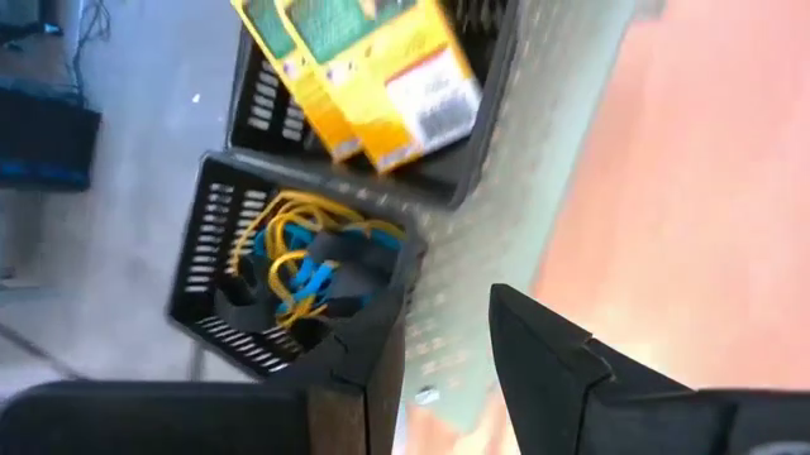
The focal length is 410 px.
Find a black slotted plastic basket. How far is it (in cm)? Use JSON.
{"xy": [237, 185], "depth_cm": 26.9}
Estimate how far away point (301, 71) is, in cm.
22.0
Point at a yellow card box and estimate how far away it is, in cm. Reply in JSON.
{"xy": [381, 43], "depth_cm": 19.6}
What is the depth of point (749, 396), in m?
0.035
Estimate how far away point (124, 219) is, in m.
2.127
